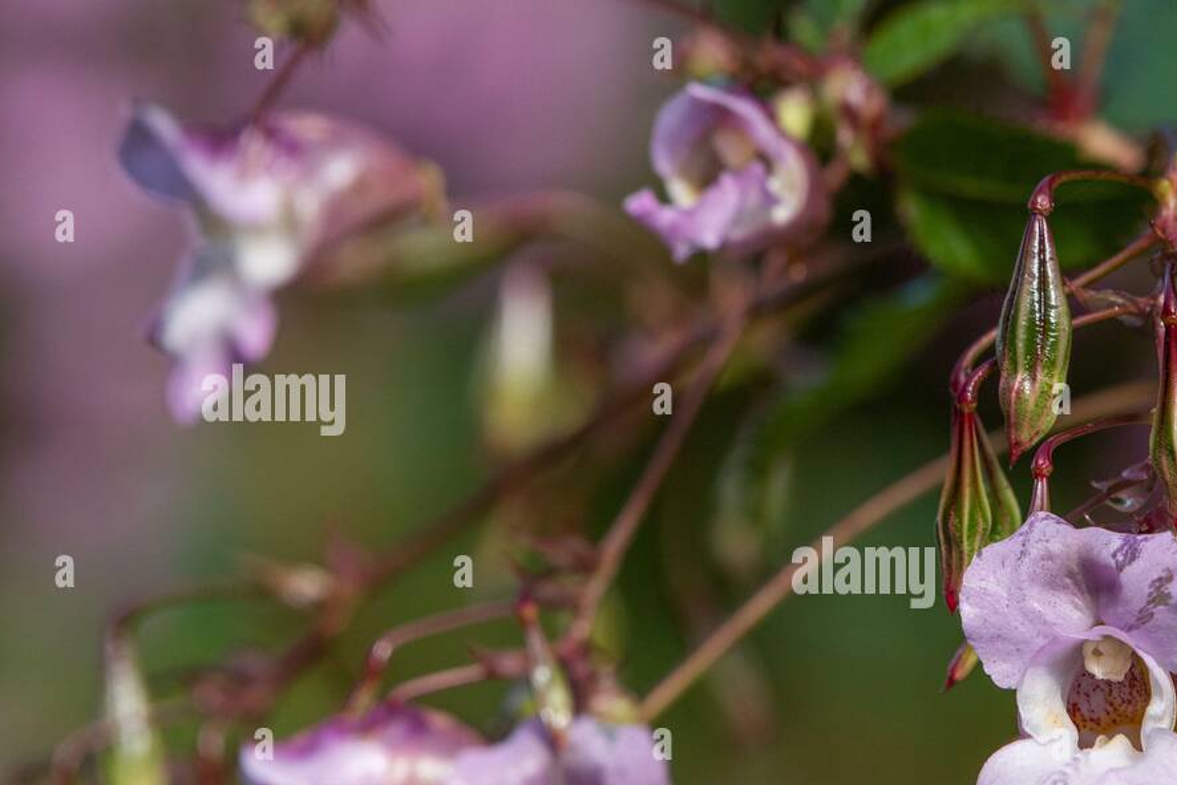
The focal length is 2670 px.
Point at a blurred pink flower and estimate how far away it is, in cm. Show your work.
Location: (727, 177)
Endpoints: (650, 144), (826, 218)
Size in the image = √((826 - 650)² + (218 - 144)²) = 191 px
True size ≈ 1.8 cm
Distance = focal length · true size / size in the image = 2670 · 1.8 / 191 = 25.2 cm
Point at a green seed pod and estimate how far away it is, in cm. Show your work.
Location: (1034, 340)
Endpoints: (1016, 461), (1040, 213)
Size in the image = √((1040 - 1016)² + (461 - 213)²) = 249 px
True size ≈ 1.9 cm
Distance = focal length · true size / size in the image = 2670 · 1.9 / 249 = 20.4 cm
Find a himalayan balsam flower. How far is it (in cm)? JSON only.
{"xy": [1087, 720], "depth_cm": 22.6}
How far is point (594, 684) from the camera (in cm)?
26.1
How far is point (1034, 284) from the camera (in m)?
0.208
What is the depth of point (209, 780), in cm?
29.5
